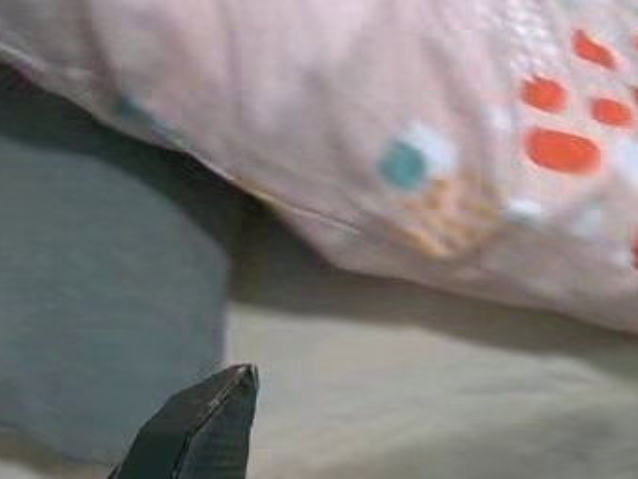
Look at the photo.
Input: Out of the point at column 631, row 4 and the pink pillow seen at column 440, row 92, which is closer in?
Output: the pink pillow seen at column 440, row 92
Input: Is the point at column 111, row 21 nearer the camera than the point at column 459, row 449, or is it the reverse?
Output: the point at column 111, row 21
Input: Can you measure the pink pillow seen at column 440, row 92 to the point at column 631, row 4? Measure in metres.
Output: 0.227 m
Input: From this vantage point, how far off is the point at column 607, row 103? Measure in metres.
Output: 0.396 m
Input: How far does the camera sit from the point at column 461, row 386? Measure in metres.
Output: 0.454 m
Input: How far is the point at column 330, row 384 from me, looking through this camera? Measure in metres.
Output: 0.442 m
